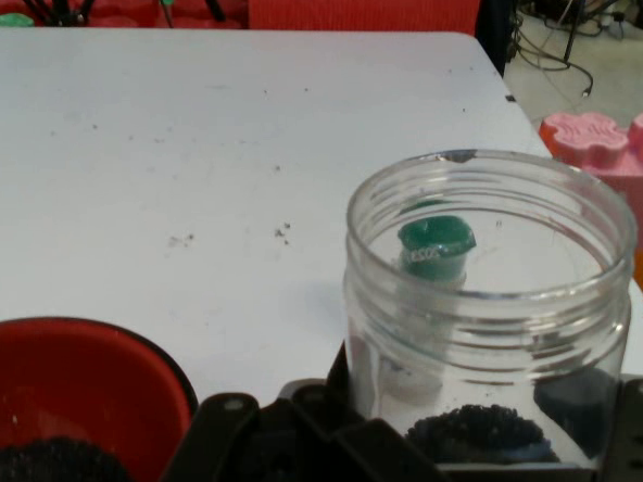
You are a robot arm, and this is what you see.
**Point column 118, row 163 and the pink block @ column 623, row 172: which of them is farther from the lens?**
Of the pair point column 118, row 163 and the pink block @ column 623, row 172, the one farther out is the pink block @ column 623, row 172.

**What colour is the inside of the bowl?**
The inside of the bowl is red.

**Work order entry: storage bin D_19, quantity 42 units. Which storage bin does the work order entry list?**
The work order entry lists storage bin D_19.

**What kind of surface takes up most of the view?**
Most of the view is a white tabletop with a few dark specks on it.

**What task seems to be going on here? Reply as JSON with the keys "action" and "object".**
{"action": "gripping or holding", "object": "clear open container"}

